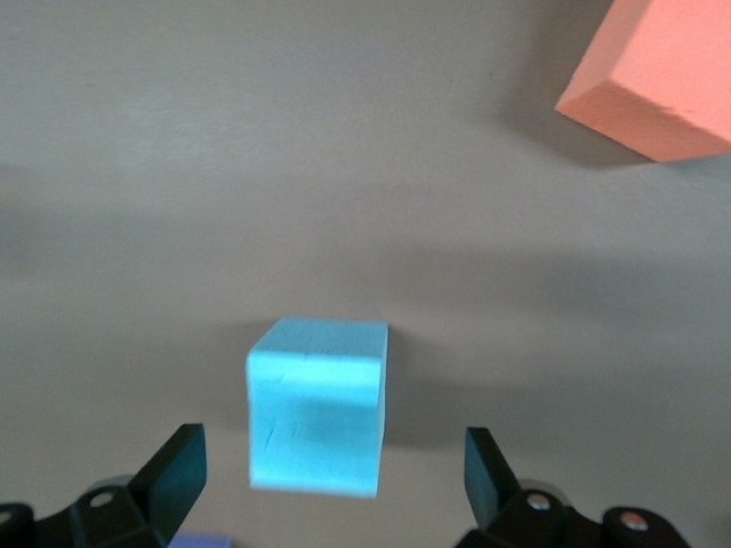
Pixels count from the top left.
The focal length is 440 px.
The displacement from the fingertips to the block seen at (315,371) in the end-effector frame is 0.01 m left, 0.02 m up and 0.03 m forward.
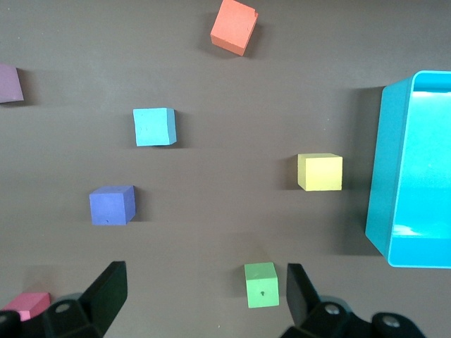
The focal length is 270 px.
The displacement from the fingertips to the block seen at (235,21) in the end-effector frame is 0.03 m right, 0.26 m up and 0.30 m forward.
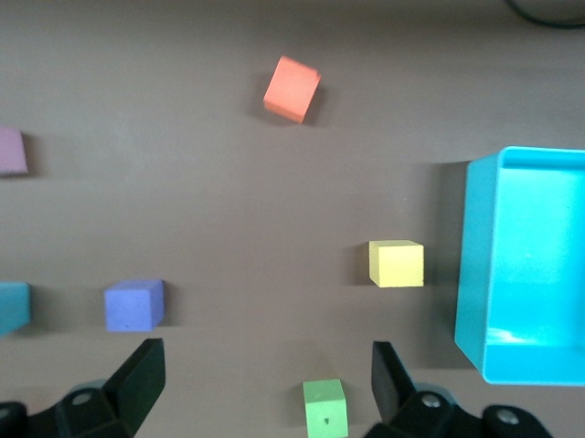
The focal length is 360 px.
The displacement from the fingertips to the block seen at (295,81) in the end-effector frame is 0.02 m right, 0.21 m up and 0.34 m forward.
